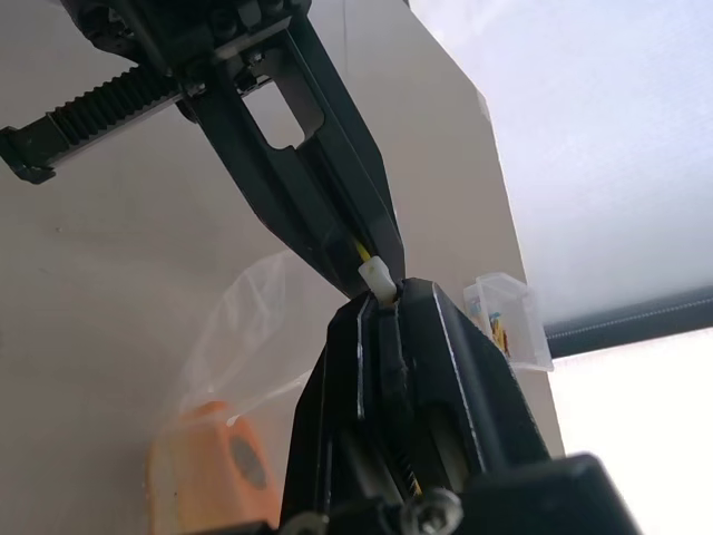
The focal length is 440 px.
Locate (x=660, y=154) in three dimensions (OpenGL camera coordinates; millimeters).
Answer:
(604, 222, -848)

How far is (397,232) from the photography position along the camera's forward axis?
0.116m

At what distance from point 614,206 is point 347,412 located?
1.024 meters

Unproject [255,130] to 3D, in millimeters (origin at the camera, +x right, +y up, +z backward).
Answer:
(-24, 34, -109)

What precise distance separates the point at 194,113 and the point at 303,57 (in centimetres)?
3.1

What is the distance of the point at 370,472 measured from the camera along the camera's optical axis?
61 mm

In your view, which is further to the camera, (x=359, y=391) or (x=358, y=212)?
(x=358, y=212)

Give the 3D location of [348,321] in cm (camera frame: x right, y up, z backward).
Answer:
(-0.1, -0.9, -7.7)

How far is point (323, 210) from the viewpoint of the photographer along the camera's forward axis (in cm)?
10.9

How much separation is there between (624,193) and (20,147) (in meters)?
1.029

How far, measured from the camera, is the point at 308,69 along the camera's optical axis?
0.360ft

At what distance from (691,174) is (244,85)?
100.8cm

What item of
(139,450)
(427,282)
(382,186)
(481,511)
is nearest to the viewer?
(481,511)

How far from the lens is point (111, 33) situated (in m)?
0.103

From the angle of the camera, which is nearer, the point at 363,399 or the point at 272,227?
the point at 363,399

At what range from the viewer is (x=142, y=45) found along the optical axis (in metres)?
0.103

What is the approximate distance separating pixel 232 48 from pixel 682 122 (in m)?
0.986

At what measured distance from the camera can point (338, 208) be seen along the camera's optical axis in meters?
0.112

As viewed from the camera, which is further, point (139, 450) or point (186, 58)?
point (139, 450)

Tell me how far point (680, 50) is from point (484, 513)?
100.5cm

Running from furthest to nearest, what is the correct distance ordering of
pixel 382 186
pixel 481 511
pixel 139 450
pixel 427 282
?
pixel 139 450
pixel 382 186
pixel 427 282
pixel 481 511

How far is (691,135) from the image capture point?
818mm

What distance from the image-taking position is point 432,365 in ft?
0.208
